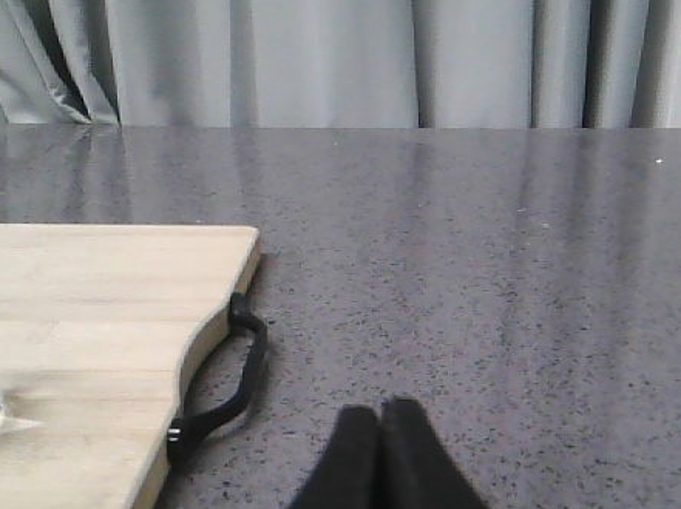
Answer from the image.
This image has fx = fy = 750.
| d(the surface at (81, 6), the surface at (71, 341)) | 50.0 cm. |
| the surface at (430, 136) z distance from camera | 72.1 cm. |
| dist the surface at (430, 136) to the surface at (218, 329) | 42.7 cm. |
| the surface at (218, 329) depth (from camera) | 34.6 cm. |
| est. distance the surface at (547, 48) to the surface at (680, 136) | 15.2 cm. |
